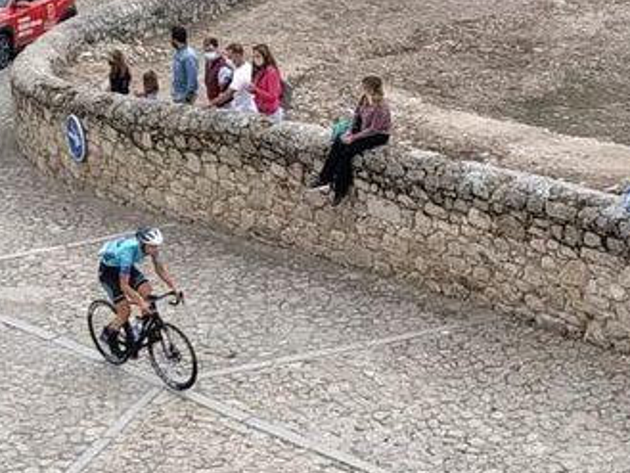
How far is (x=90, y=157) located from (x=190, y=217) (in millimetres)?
1651

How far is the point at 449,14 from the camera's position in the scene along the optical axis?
2279 centimetres

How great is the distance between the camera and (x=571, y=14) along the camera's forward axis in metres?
22.5

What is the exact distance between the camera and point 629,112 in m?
18.3

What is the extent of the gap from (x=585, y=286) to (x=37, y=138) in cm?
792

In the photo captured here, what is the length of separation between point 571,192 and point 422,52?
8.06 meters

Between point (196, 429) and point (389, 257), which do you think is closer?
point (196, 429)

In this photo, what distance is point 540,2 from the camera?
23.2 meters

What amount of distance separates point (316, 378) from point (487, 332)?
1696 mm

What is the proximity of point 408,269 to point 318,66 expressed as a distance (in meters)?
6.41

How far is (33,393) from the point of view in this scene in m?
12.9

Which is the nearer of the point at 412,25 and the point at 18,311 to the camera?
the point at 18,311

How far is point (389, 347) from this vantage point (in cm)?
1351

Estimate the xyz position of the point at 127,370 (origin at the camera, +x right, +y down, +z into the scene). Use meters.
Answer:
(-1.56, 1.11, 13.31)

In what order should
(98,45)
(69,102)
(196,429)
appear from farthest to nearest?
(98,45) > (69,102) > (196,429)

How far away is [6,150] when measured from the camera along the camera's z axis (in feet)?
65.2

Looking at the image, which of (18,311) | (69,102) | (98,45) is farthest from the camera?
(98,45)

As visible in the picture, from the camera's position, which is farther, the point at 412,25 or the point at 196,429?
the point at 412,25

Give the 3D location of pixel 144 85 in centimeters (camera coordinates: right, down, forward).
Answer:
(-183, -163, 1723)

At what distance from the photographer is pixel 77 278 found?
1533 centimetres

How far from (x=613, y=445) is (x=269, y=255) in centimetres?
501

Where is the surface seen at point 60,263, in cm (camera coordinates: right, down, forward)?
(-250, 26, 1575)

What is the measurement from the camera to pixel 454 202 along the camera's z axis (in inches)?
551
